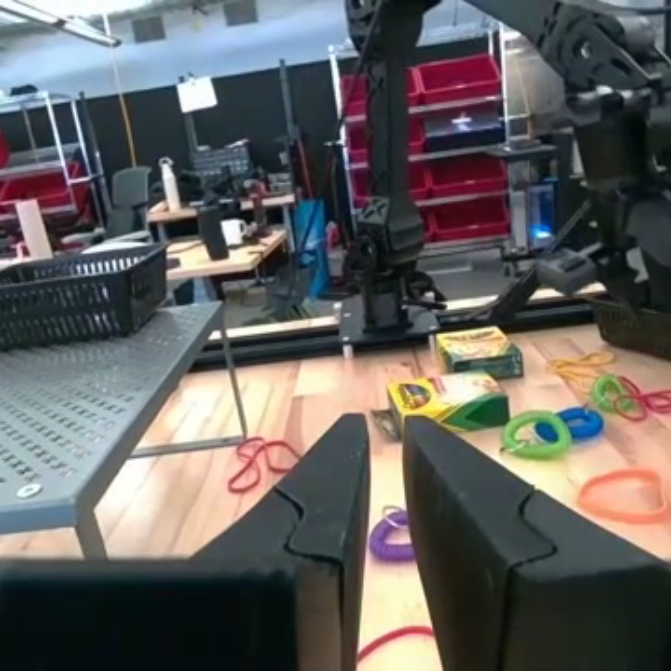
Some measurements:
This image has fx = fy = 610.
What offset, measured in the gripper's frame, separates the fingertips from the purple coil?
Answer: right: 3.0 centimeters / down: 20.6 centimeters / forward: 22.3 centimeters
How far are you from the black basket located at (86, 297)? Measure from the fingertips.
Answer: 39.3 centimeters
